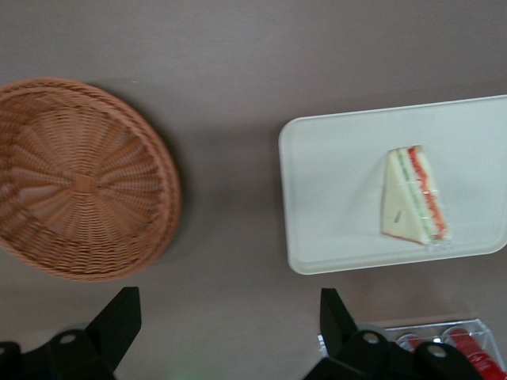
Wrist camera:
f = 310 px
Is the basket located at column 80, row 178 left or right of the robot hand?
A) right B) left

B)

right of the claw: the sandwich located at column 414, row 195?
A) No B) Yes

B)

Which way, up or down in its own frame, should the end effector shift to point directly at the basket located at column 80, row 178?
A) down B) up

B)

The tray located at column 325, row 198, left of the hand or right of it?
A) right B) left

A)

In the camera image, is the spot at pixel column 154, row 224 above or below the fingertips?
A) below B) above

B)

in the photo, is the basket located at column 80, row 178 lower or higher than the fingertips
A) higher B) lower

A)

